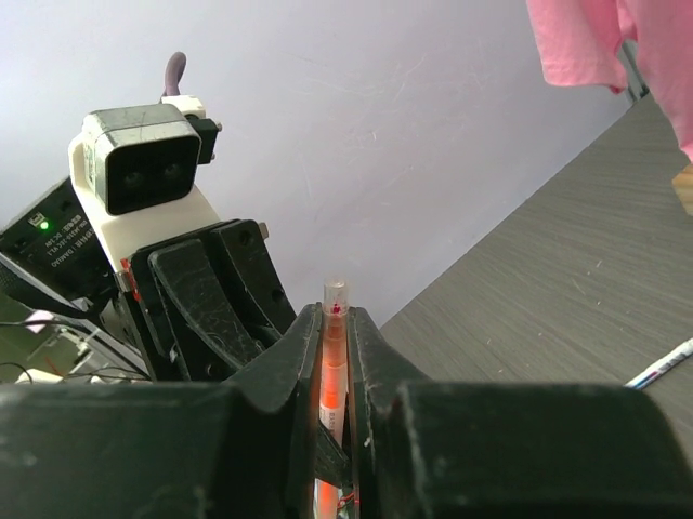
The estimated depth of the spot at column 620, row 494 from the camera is 29 millimetres.
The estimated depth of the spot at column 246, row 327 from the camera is 195 millimetres.
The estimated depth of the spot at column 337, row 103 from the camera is 706 millimetres.
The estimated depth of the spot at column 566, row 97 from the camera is 769 millimetres.
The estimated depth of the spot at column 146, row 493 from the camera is 29 millimetres.
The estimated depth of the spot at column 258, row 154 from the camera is 709 millimetres.
